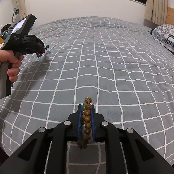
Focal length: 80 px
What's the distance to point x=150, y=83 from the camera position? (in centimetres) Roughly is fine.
I'd say 19 centimetres.
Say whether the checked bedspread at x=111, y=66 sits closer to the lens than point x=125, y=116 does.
Nope
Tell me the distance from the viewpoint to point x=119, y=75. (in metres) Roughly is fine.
Estimated at 0.21 metres.
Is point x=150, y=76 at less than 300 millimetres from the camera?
Yep
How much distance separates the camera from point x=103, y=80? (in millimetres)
Around 200 millimetres.
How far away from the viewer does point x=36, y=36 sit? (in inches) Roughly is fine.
Point x=36, y=36 sits about 25 inches away.
